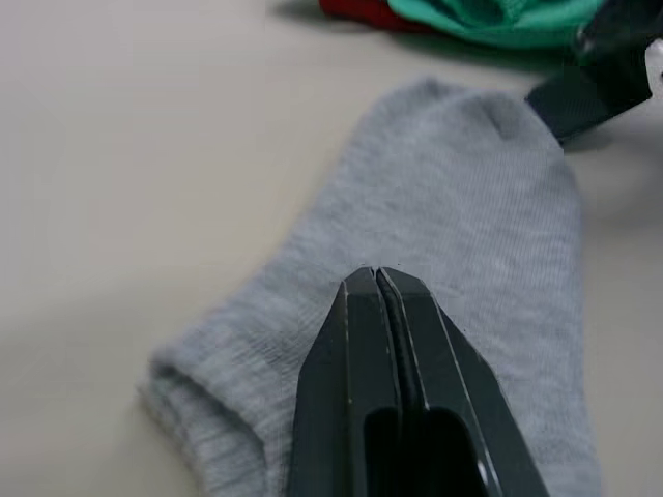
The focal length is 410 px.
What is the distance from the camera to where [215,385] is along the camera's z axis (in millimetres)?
76

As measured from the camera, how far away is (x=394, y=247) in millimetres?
111

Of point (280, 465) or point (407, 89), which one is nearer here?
point (280, 465)

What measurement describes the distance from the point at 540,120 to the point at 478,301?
0.332ft

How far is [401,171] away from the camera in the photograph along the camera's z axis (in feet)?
0.45

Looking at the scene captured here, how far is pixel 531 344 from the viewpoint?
0.307 feet

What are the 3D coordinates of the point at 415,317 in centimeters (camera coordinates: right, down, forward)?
(1.4, 1.2, 6.9)

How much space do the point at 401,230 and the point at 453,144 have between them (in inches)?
1.85

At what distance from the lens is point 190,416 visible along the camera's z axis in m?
0.07

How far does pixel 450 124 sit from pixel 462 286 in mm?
68

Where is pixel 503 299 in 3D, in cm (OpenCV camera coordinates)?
(4.4, 1.3, 10.3)

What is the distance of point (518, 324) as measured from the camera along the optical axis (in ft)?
0.32

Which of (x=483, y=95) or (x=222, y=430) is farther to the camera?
(x=483, y=95)

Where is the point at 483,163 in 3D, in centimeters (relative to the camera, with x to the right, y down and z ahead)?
(5.3, -3.0, 14.1)

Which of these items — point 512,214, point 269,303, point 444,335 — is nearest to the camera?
point 444,335

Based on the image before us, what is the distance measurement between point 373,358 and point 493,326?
4.7cm

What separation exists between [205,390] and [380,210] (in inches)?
2.77

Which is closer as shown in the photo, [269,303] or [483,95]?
[269,303]

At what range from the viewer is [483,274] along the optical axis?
4.25 inches

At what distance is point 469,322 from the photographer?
0.321ft

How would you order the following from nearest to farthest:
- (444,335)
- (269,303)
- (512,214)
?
(444,335), (269,303), (512,214)

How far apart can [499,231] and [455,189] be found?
0.02 m

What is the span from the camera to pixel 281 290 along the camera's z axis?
0.314ft
